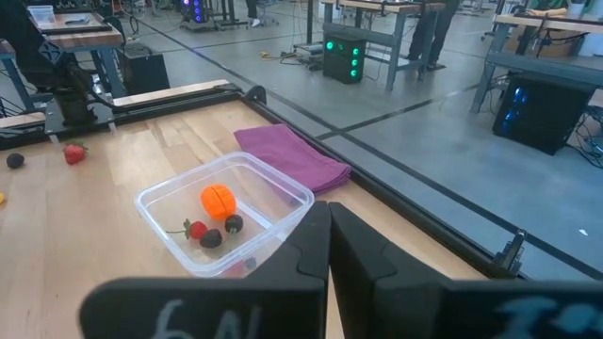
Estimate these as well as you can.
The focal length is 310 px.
If the orange ball were shoved straight toward the strawberry at (73, 151), which way would it slide in the camera's view, right or left? Answer: Left.
Wedging a spacer between the orange ball and the strawberry at (73, 151), should it be placed just right or left of the orange ball in the image? Answer: Left.
